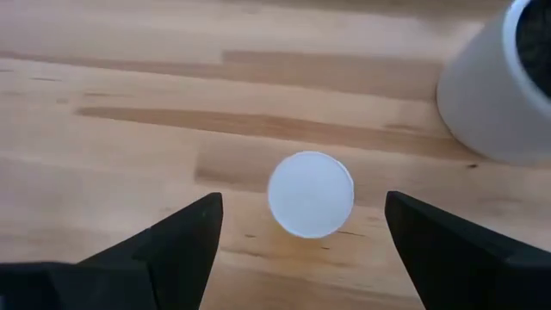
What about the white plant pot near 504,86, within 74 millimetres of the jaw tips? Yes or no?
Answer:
No.
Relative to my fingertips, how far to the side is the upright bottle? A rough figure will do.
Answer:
My estimate is 5 millimetres to the right.
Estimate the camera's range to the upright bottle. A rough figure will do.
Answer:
The depth is 142 millimetres.
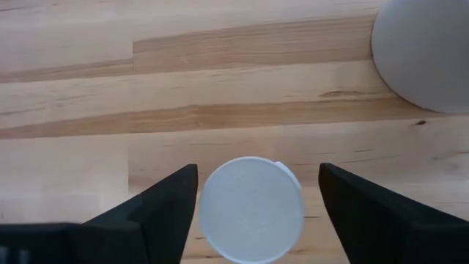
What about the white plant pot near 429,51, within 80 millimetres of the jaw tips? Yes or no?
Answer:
No.
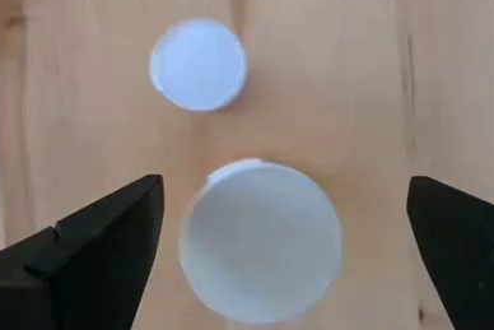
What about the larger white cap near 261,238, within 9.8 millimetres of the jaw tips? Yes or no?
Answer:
No.
